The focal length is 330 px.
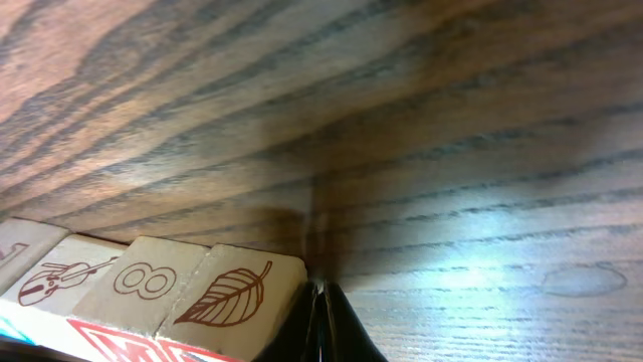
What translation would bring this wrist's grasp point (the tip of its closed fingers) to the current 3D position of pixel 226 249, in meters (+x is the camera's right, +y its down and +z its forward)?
(-0.027, -0.014, 0.003)

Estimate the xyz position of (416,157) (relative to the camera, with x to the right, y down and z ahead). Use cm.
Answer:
(1.9, -0.4, 6.4)

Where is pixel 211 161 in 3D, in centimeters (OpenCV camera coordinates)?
(-2.6, -0.4, 8.0)

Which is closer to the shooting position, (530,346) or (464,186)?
(464,186)

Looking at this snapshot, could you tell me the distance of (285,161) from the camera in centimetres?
7.3

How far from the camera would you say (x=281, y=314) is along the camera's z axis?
8.1 centimetres

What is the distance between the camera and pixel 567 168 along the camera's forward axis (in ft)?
0.19

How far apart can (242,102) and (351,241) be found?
0.142ft

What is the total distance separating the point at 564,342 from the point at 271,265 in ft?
0.27

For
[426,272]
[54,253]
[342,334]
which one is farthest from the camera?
[54,253]

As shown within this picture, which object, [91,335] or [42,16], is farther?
[91,335]

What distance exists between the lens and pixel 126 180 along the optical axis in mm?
93

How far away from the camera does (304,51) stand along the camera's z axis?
0.06 metres

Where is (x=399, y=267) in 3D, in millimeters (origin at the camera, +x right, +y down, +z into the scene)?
(21, 23, 85)

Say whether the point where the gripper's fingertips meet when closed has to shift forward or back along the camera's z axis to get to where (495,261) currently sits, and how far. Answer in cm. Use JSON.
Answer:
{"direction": "back", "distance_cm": 1.9}

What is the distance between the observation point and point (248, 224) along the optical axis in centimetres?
9.1

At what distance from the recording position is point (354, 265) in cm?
9.0

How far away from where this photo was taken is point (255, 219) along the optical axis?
89 millimetres

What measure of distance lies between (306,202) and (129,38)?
0.168 ft

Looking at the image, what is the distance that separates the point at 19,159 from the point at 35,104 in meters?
0.03

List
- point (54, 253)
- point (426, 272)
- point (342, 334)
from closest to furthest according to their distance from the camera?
point (342, 334) → point (426, 272) → point (54, 253)

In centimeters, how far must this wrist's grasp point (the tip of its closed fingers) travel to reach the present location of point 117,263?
6.3

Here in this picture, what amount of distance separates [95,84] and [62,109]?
0.65 inches

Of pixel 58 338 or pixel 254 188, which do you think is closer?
pixel 254 188

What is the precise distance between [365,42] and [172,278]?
0.268 ft

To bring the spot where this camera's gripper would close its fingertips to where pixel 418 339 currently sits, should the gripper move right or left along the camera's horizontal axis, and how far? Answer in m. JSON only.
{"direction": "right", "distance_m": 0.032}

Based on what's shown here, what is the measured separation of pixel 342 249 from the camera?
8.7cm
